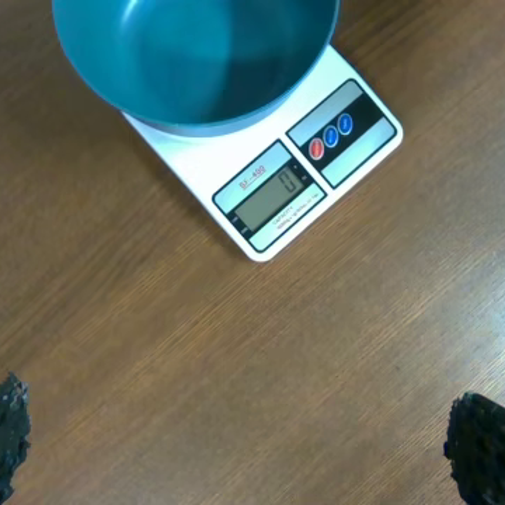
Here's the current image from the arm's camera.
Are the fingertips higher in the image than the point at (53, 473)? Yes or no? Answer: Yes
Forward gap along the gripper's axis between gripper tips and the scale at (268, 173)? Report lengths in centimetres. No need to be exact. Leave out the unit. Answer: 26
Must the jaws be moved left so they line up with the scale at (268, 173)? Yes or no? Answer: No
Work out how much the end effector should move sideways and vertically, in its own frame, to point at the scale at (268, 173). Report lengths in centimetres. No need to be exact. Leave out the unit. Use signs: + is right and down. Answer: 2, 2
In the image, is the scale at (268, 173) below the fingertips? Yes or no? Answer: No
